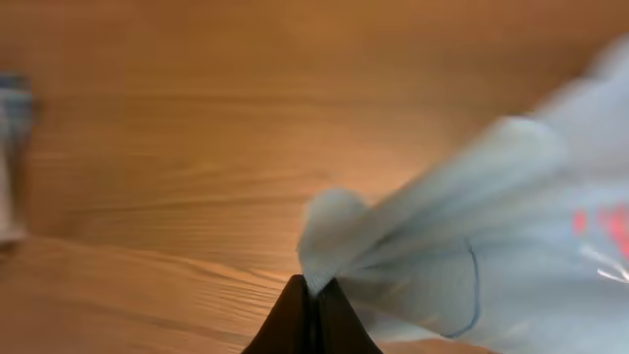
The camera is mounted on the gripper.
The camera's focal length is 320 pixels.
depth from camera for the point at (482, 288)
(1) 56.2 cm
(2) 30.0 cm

(2)

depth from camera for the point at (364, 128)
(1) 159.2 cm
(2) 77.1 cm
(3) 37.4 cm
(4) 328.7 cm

(3)

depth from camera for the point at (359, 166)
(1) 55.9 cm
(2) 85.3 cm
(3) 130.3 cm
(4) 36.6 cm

(4)

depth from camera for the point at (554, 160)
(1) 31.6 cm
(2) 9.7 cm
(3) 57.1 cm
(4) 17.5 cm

(1)

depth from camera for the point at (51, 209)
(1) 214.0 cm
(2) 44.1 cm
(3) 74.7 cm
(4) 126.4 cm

(2)

